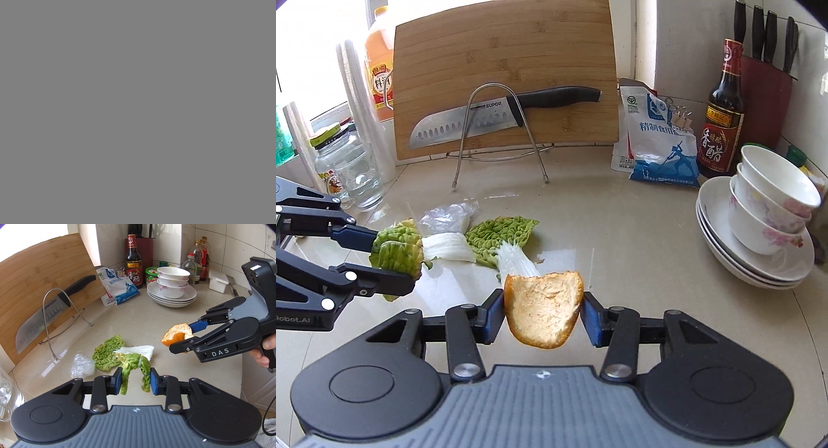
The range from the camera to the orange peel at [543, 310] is 12.8 cm.
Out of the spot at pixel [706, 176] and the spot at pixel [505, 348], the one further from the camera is the spot at pixel [706, 176].
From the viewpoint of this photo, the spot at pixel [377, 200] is 37.7 cm away.
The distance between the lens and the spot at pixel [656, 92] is 35.7 cm.
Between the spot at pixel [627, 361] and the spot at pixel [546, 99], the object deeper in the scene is the spot at pixel [546, 99].
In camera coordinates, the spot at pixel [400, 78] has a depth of 31.1 cm.
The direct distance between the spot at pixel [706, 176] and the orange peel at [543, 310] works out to 39.6 cm.
